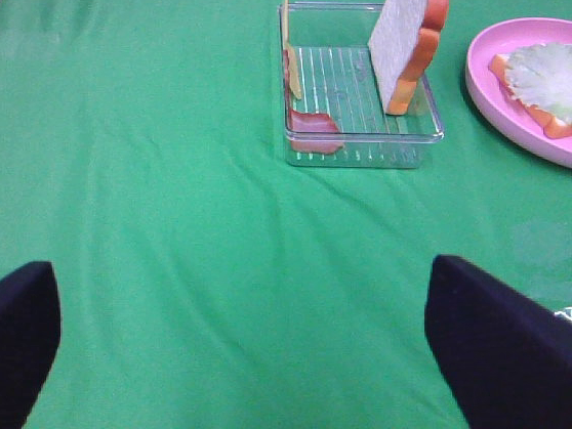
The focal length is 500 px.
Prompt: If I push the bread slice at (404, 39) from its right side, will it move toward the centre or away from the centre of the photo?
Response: toward the centre

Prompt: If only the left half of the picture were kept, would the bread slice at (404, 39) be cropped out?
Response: yes

